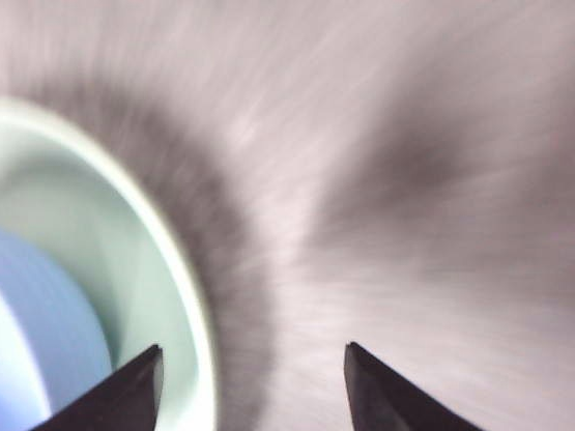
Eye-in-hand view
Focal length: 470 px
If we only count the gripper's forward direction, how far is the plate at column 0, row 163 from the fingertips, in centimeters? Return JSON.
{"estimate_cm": 9.3}
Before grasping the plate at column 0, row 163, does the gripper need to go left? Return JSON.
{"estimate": true}
